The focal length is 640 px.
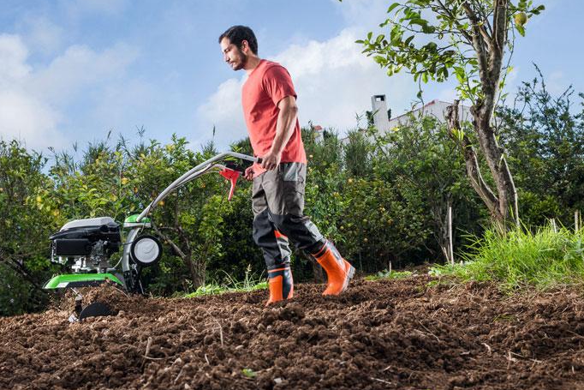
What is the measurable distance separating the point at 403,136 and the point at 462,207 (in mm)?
1560

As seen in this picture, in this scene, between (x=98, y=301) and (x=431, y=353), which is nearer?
(x=431, y=353)

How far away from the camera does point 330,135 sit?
42.0 ft

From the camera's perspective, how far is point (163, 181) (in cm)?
717

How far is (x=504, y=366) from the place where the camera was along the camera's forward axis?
271 centimetres

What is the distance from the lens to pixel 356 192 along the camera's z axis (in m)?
8.84

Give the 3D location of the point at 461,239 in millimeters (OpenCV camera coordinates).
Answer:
(2616, 686, 9914)

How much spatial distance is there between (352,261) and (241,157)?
16.0 ft

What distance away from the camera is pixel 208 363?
8.35ft

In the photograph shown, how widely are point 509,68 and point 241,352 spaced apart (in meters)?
4.16

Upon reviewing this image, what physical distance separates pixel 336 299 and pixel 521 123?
8.46 meters

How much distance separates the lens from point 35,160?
7.89 metres

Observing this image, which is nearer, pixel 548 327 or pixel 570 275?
pixel 548 327

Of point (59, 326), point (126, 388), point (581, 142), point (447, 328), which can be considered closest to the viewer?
point (126, 388)

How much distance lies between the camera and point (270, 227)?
4619mm

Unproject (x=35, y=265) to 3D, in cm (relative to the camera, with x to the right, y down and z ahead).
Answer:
(-305, 83, 753)

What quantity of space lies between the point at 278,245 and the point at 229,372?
2.21m

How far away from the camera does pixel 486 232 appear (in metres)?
5.40

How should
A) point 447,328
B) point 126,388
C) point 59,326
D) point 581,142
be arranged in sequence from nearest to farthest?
point 126,388 < point 447,328 < point 59,326 < point 581,142

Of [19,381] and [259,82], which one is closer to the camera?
[19,381]

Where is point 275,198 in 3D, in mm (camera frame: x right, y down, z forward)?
(-114, 23, 4358)

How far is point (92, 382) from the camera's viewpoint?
258cm

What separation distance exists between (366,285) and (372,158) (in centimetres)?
556
